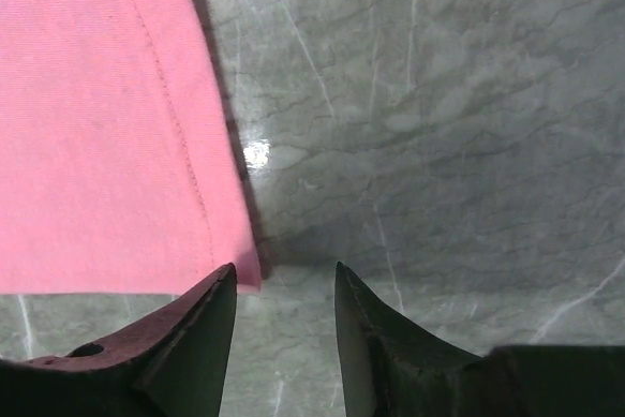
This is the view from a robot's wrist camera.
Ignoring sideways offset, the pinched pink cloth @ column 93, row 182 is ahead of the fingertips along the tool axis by 1.1 inches.
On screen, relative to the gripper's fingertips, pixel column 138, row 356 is lower.
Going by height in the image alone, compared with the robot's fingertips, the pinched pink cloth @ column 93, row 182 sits higher.
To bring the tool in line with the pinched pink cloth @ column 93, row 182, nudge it left.
